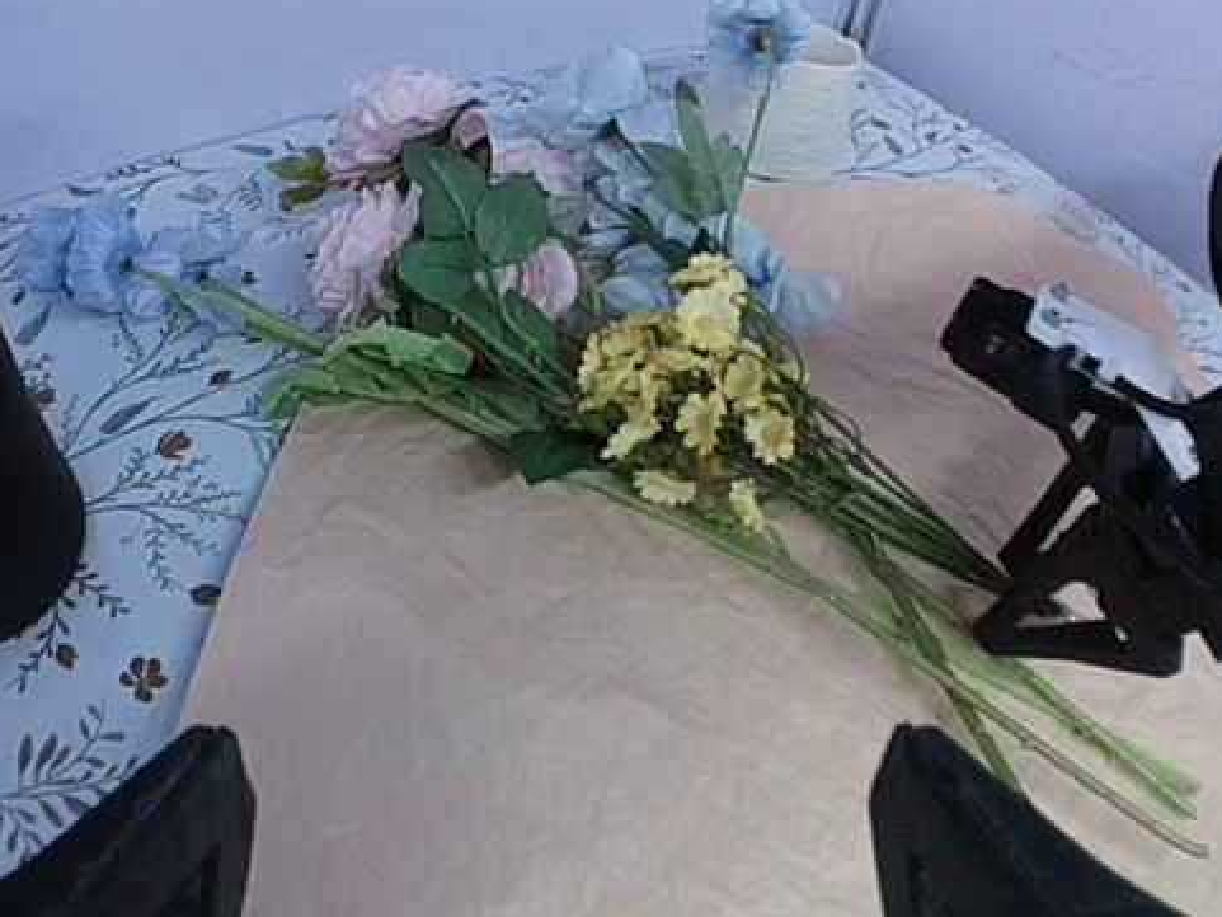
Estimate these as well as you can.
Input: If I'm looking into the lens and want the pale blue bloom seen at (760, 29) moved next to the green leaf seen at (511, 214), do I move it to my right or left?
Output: right
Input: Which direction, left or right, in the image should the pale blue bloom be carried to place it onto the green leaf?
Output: left
